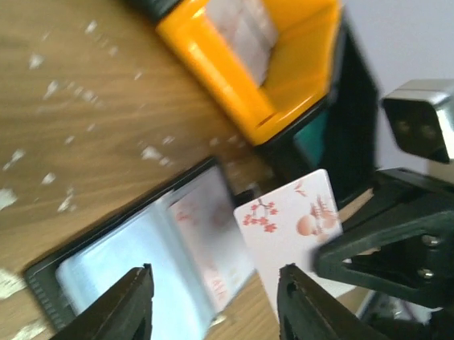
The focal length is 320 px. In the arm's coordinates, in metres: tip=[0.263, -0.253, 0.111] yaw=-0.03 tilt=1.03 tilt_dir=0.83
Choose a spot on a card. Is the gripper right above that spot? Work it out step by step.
Card: pixel (288, 222)
Going straight down, the gripper lands at: (80, 276)
Offset right in the image: about 0.079 m
Offset up in the image: about 0.026 m
Image right, in the arm's axes = (cos(yaw), sin(yaw)) = (cos(-0.03), sin(-0.03)) = (1.000, -0.030)
Image up, in the arm's axes = (-sin(yaw), cos(yaw)) = (0.030, 1.000)
Move = offset right * image right + offset up * image up = 0.079 * (1.000, -0.030) + 0.026 * (0.030, 1.000) = (0.080, 0.024) m
Goal = tip + move = (0.263, -0.253) + (0.080, 0.024) = (0.343, -0.229) m
Length of the move = sqrt(0.080^2 + 0.024^2) = 0.084 m
Lined up (within 0.02 m)? 0.084 >= 0.02, so no
